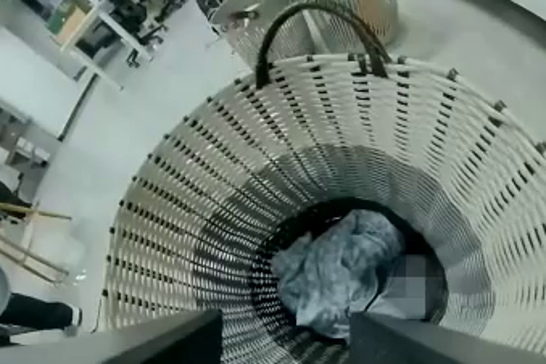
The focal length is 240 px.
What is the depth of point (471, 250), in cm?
22.7
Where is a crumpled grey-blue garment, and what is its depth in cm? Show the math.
Position in the image: (339, 268)
Edges: (295, 240), (376, 293)
Apparent size = sqrt((376 - 295)**2 + (293 - 240)**2) = 97 px
Real size ~ 19.2 cm
Distance = focal length * real size / apparent size = 240 * 19.2 / 97 = 47.5 cm
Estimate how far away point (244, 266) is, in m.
0.46
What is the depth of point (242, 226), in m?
0.44
